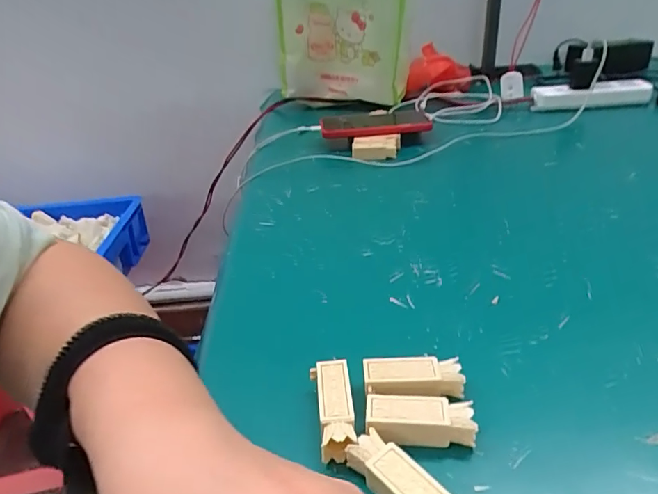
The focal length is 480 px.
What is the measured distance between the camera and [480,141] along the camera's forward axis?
0.715 metres

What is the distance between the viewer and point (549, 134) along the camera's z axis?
28.74 inches

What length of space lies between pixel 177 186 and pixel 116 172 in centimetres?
29.0

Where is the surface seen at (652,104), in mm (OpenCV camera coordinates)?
(546, -240, 807)

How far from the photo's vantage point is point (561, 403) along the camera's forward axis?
0.293 meters

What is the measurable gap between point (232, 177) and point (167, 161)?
1.339ft

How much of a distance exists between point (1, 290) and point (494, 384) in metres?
0.286

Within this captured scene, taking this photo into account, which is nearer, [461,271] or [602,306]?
[602,306]

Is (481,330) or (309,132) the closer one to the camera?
(481,330)

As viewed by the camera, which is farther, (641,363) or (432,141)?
(432,141)

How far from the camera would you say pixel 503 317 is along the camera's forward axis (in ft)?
1.191

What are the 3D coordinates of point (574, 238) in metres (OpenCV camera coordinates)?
(0.228, -0.008, 0.443)

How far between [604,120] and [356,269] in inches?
23.01

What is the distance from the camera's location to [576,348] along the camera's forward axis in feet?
1.086

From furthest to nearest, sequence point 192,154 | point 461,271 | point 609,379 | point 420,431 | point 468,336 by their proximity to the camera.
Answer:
1. point 192,154
2. point 461,271
3. point 468,336
4. point 609,379
5. point 420,431

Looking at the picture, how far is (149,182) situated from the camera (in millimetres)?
1507

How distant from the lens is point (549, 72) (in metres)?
1.021

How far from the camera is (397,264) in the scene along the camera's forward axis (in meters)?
0.429

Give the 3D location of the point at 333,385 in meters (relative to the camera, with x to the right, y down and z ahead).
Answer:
(0.003, 0.084, 0.292)

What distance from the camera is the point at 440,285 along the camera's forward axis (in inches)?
15.92

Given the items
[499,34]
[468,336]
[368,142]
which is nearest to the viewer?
[468,336]

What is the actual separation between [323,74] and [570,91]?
0.440 meters

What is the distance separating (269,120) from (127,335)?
2.686 ft
